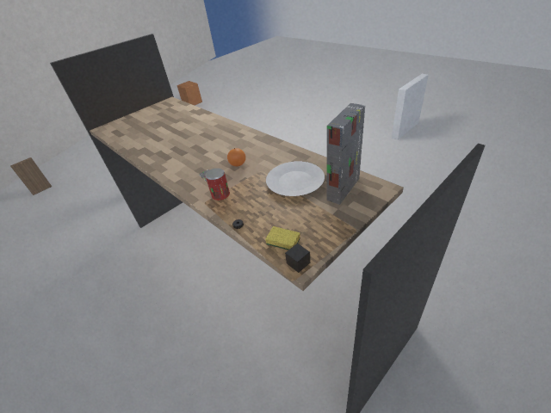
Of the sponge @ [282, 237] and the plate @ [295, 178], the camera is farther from the plate.
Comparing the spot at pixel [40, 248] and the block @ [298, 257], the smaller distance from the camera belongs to the block @ [298, 257].
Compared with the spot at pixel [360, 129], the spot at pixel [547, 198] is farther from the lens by 1115 millimeters.
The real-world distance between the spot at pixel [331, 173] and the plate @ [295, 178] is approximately 236 millimeters.
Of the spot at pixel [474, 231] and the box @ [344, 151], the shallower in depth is the box @ [344, 151].
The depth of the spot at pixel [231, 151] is 1378 millimeters.
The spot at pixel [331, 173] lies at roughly 1085 millimeters from the camera.
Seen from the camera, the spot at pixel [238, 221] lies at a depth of 1122 millimeters.
